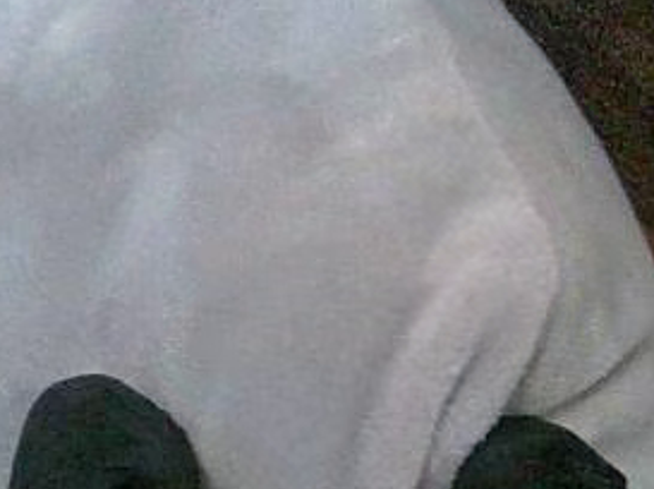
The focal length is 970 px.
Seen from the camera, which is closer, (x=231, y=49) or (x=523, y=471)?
(x=523, y=471)

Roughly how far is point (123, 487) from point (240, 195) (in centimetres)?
3.5

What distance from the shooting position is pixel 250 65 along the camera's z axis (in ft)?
0.35

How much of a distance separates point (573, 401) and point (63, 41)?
7.4 cm

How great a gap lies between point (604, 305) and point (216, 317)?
0.123 feet

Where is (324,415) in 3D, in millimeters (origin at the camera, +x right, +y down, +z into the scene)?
(0, 16, 88)

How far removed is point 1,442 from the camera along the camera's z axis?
0.12m

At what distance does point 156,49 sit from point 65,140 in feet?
0.05

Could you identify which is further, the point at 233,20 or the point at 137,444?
the point at 233,20

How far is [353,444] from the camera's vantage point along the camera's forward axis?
0.09 m

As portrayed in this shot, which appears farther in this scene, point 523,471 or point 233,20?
point 233,20

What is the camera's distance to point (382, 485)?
0.09 meters

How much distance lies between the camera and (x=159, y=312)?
101 mm

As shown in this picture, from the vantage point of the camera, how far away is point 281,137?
0.331 feet

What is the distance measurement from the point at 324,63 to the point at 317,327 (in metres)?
0.03

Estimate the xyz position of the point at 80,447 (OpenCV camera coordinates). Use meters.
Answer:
(-0.022, 0.018, 0.084)

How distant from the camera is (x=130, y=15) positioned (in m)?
0.12

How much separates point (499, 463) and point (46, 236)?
0.201ft

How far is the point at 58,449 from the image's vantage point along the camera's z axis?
8.5 cm

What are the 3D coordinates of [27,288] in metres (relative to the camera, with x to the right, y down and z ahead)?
(-0.036, 0.005, 0.115)

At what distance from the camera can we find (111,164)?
111 mm
